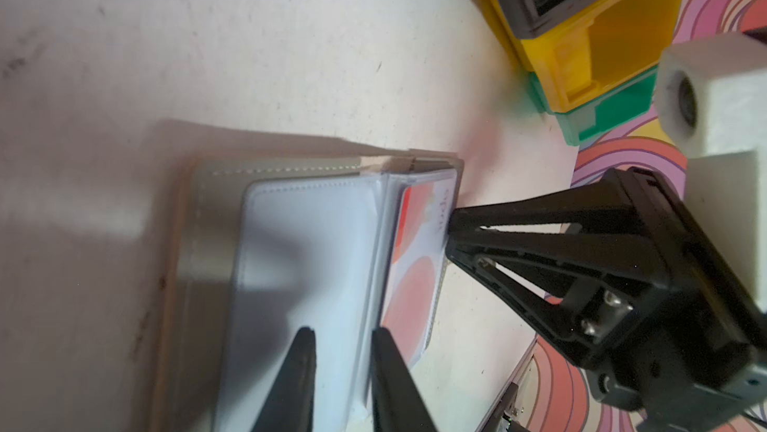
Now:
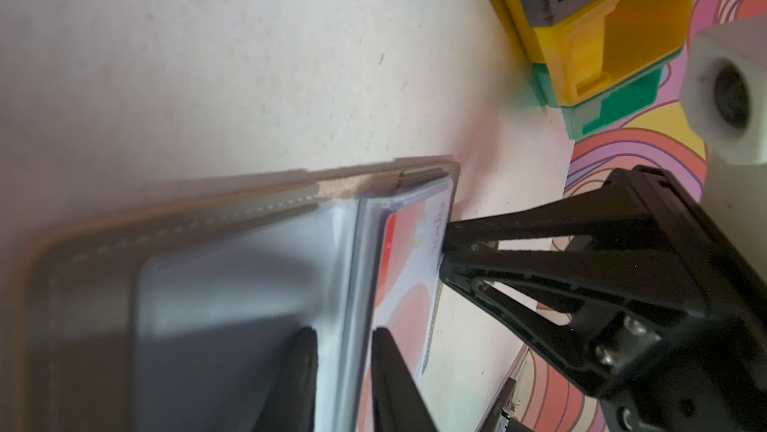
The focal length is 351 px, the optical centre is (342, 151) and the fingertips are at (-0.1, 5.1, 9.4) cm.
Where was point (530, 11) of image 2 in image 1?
[514, 25]
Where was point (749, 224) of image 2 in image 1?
[711, 219]
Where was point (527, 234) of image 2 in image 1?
[524, 220]
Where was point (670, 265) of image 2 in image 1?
[642, 245]
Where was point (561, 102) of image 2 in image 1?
[554, 109]
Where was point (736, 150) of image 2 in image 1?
[690, 146]
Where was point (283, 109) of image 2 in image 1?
[295, 107]
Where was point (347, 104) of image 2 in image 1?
[348, 105]
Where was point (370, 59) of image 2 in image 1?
[368, 67]
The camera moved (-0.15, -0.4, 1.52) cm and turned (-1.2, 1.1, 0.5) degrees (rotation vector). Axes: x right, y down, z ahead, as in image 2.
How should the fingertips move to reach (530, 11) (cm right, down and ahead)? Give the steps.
Match in image 1: (514, 25)
Lens distortion: small
Without the rotation = (514, 25) rotated by (1.2, -1.1, -0.5) degrees = (506, 16)
Disparity in x = 506 − 530 = -24 px
Pixels from centre = 506 − 342 = 164 px
Depth = (focal length × move right − pixels from centre × move ahead) / disparity = (351 × (-0.15) − 164 × 1.52) / (-24) = (-52.65 − 249.28) / (-24) = -301.93 / (-24) = 12.6 cm
Right of the camera ≈ 6.7 cm
Down from the camera ≈ -4.7 cm
From the fingertips = (right, down, depth) − fingertips = (6.7, -4.7, 12.6) − (-0.1, 5.1, 9.4) = (6.8, -9.8, 3.2) cm
Would closing now pinch that exact spot? no
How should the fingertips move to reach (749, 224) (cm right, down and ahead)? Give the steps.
Match in image 1: (711, 219)
Lens distortion: small
Without the rotation = (711, 219) rotated by (1.2, -1.1, -0.5) degrees = (696, 207)
Disparity in x = 696 − 749 = -53 px
Pixels from centre = 696 − 342 = 354 px
Depth = (focal length × move right − pixels from centre × move ahead) / disparity = (351 × (-0.15) − 354 × 1.52) / (-53) = (-52.65 − 538.08) / (-53) = -590.73 / (-53) = 11.1 cm
Right of the camera ≈ 13.0 cm
Down from the camera ≈ 2.2 cm
From the fingertips = (right, down, depth) − fingertips = (13.0, 2.2, 11.1) − (-0.1, 5.1, 9.4) = (13.1, -2.9, 1.7) cm
Would closing now pinch that exact spot? no
